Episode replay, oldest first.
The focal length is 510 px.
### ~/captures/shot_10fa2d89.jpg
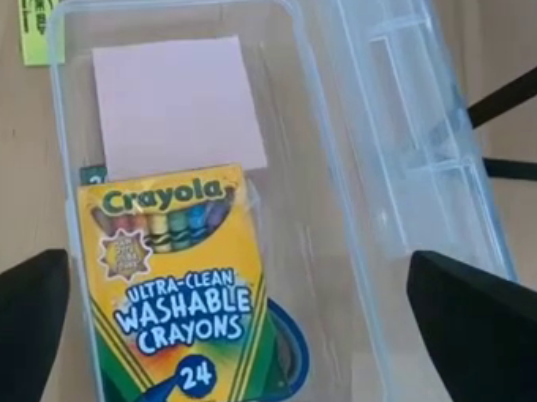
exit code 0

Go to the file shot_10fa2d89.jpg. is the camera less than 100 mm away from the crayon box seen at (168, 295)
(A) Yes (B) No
B
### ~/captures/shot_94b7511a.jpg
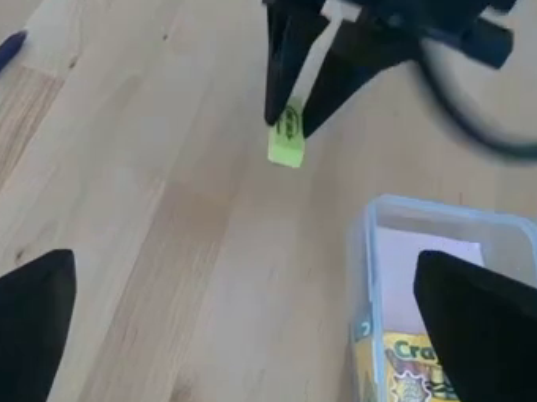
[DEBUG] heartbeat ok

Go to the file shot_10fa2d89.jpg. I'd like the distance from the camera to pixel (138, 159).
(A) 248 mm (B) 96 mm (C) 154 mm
A
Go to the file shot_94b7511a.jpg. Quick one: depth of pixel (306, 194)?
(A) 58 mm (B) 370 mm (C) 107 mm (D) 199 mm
B
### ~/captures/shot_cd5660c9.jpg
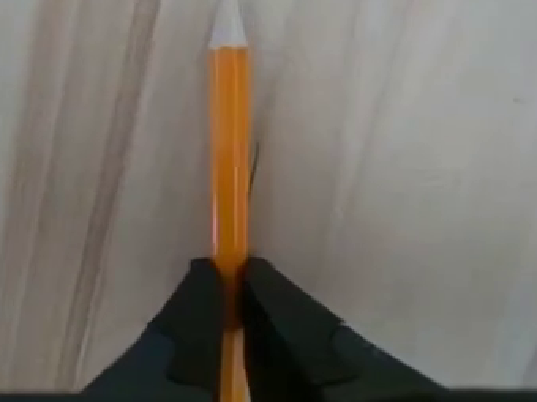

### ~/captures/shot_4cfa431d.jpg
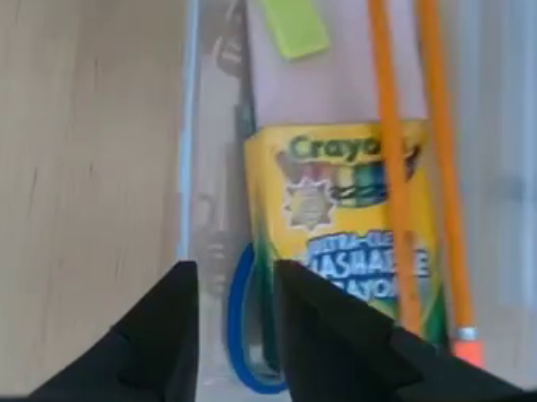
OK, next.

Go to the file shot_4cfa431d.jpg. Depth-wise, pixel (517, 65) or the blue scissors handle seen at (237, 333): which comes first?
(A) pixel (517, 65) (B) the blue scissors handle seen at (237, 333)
B
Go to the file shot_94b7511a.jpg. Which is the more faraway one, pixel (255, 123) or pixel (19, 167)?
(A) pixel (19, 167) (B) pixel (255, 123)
B
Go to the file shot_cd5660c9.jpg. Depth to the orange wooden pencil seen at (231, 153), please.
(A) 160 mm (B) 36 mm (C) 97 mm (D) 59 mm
C
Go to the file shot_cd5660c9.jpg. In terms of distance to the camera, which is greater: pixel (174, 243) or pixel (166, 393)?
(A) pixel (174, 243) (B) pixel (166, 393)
A
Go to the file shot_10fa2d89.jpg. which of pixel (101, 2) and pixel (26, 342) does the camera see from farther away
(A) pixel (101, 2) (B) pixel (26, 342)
A
